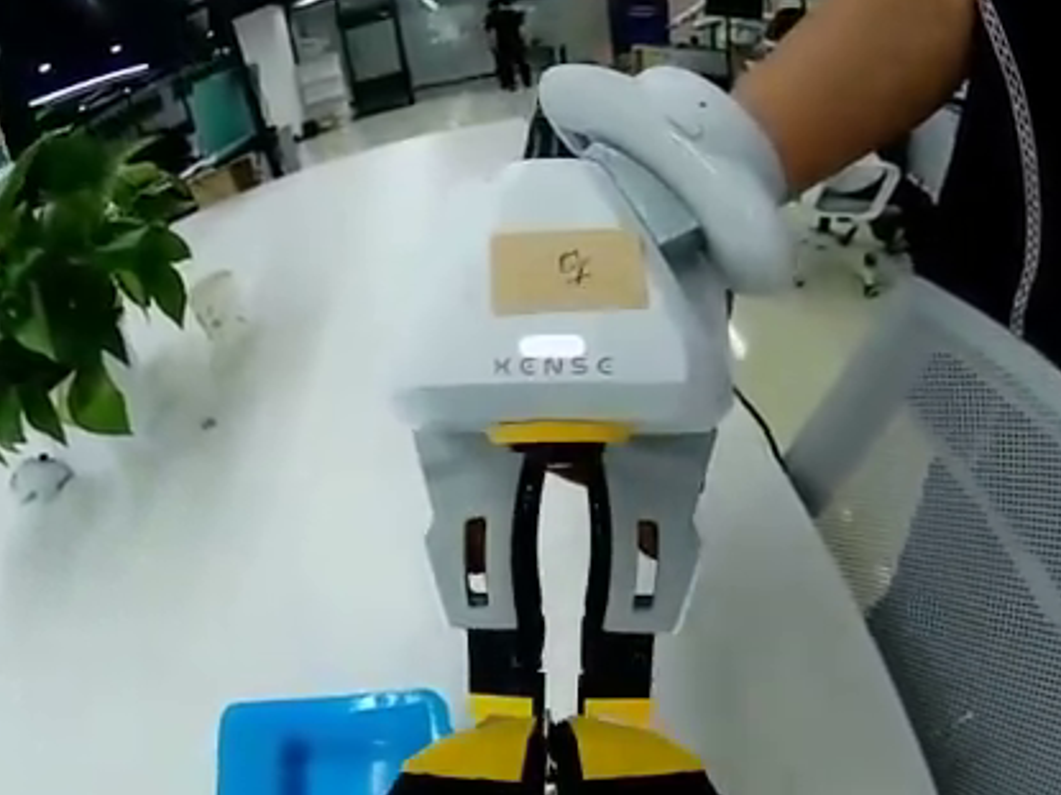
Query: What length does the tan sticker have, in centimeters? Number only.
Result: 2.5
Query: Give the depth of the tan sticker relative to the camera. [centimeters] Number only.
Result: 8.4
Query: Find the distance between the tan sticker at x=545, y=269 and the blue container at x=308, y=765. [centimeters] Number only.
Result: 28.4
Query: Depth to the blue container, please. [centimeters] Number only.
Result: 24.5
